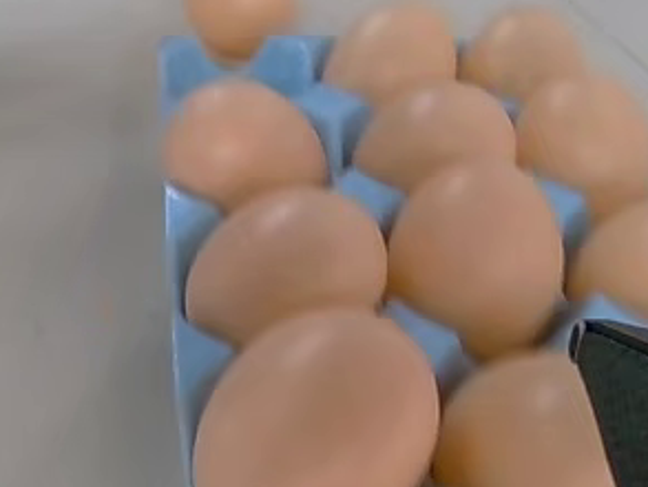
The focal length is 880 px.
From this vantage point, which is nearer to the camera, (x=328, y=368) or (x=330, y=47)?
(x=328, y=368)

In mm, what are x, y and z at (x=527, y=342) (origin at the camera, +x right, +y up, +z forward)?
(45, -22, 201)

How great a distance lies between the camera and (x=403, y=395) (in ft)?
0.516

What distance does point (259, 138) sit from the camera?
0.740 feet

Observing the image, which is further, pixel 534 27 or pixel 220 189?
pixel 534 27

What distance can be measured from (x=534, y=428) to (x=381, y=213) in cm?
7.0

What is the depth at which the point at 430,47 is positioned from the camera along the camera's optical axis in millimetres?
274

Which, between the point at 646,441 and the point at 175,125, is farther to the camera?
the point at 175,125

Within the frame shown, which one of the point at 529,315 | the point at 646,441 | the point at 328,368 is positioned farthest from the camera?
the point at 529,315

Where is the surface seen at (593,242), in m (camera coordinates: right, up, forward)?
(0.066, 0.000, 0.221)

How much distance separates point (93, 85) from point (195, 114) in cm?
10.1

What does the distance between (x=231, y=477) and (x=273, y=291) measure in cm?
4.6

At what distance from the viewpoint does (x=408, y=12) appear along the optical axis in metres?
0.281

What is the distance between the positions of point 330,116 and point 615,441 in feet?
0.551

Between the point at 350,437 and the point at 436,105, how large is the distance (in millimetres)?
116

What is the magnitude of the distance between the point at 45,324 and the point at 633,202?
6.15 inches

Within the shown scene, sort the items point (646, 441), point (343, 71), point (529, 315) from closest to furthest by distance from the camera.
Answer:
point (646, 441)
point (529, 315)
point (343, 71)

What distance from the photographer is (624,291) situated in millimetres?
210

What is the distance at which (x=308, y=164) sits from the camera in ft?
0.767

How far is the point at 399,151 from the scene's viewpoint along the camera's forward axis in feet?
0.770

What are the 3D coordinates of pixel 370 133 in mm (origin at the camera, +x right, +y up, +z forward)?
(12, 30, 244)

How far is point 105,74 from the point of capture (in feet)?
1.046

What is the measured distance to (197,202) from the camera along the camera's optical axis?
0.726ft
